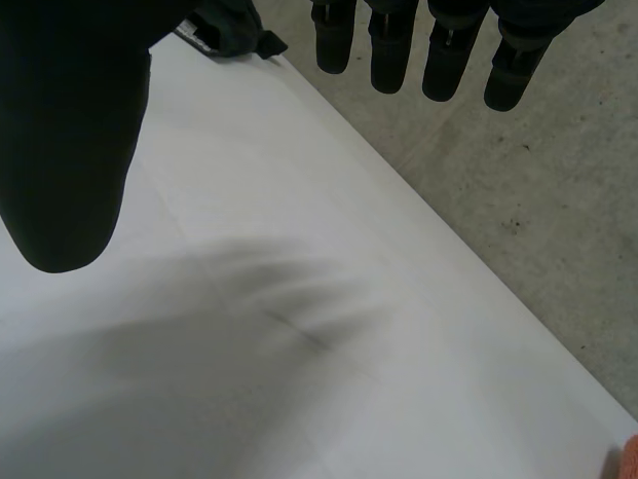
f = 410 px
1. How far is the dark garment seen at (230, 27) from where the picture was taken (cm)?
50.0
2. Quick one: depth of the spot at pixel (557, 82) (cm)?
58.6
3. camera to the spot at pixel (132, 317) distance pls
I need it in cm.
16.0
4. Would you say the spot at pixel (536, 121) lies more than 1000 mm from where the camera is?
no
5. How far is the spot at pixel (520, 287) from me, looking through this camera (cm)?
62.0
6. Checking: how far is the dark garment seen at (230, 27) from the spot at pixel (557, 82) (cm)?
46.8
